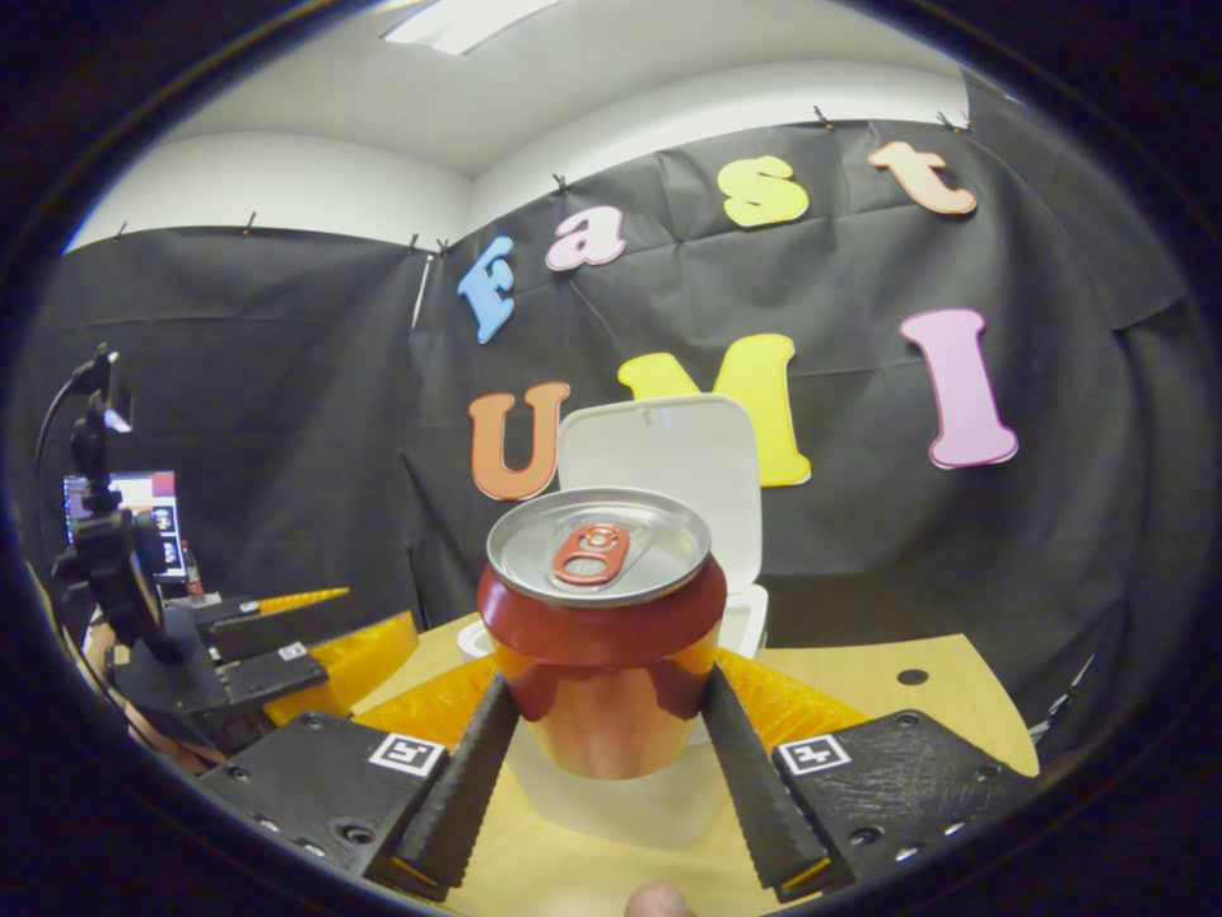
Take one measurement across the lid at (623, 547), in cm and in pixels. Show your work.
Physical size ≈ 5.3 cm
Edge pixels: (488, 547), (709, 547)
Apparent size = 709 − 488 = 221 px
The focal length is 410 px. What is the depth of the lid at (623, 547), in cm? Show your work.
Depth = focal length × physical size ÷ apparent size = 410 × 5.3 ÷ 221 = 9.8 cm
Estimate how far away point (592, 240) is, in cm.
83.6
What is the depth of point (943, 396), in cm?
47.8
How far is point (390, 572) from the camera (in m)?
1.01
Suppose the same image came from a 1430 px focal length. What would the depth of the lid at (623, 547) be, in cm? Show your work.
Depth = focal length × physical size ÷ apparent size = 1430 × 5.3 ÷ 221 = 34.3 cm
